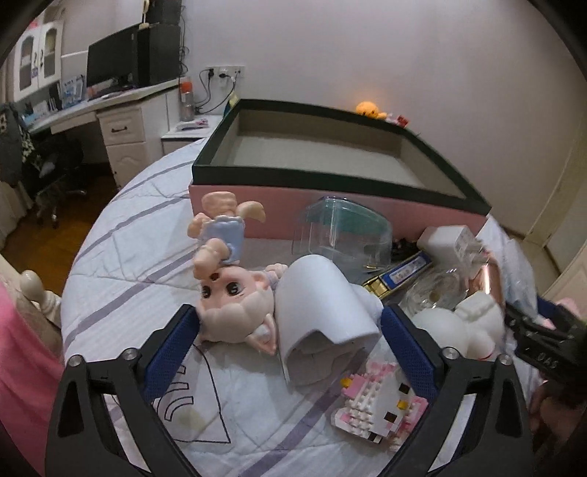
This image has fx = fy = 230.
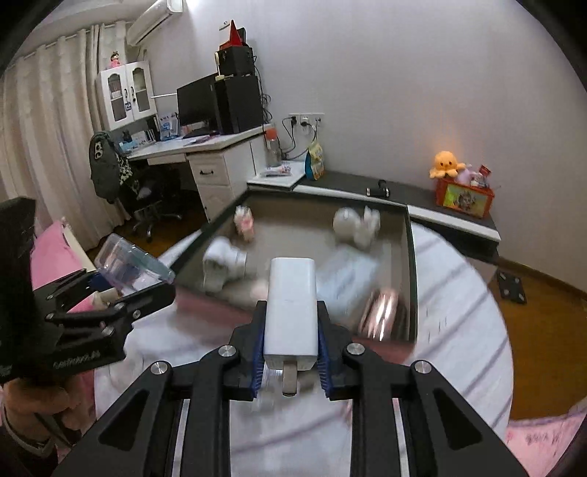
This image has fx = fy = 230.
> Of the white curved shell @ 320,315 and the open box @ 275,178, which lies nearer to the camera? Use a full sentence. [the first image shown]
Of the white curved shell @ 320,315 and the open box @ 275,178, the lower depth value goes to the white curved shell.
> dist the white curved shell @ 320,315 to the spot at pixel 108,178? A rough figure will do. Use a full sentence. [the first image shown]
The distance of the white curved shell @ 320,315 from the spot at pixel 108,178 is about 207 centimeters.
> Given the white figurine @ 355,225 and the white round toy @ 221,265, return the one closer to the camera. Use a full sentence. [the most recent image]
Between the white figurine @ 355,225 and the white round toy @ 221,265, the one more in the foreground is the white round toy.
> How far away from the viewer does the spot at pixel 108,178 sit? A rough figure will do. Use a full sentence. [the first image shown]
The camera's distance to the spot at pixel 108,178 comes out to 139 centimeters.
